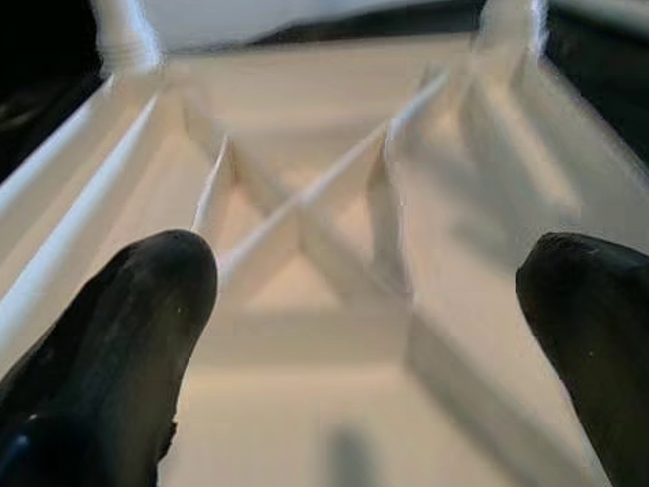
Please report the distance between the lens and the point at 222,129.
Looks like 343 millimetres.

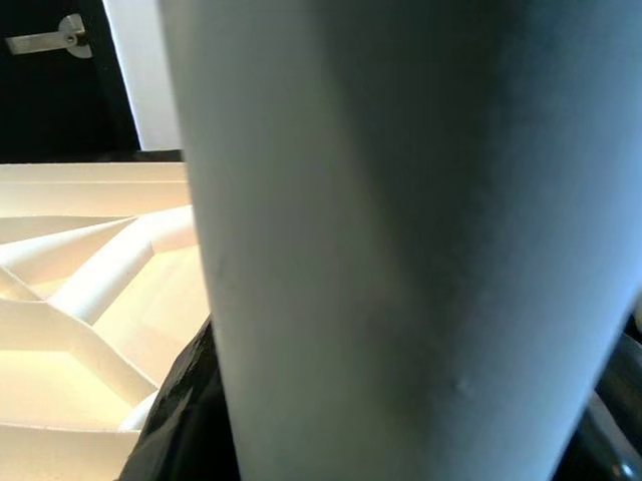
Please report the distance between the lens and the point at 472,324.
Looks like 52 millimetres.

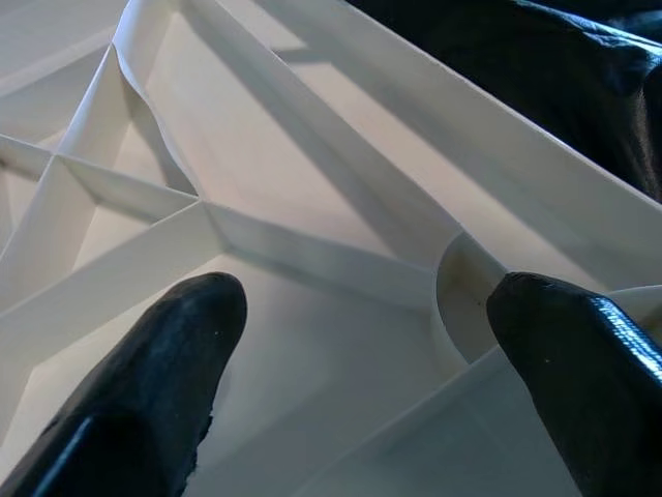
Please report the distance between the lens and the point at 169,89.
Looks like 211 millimetres.

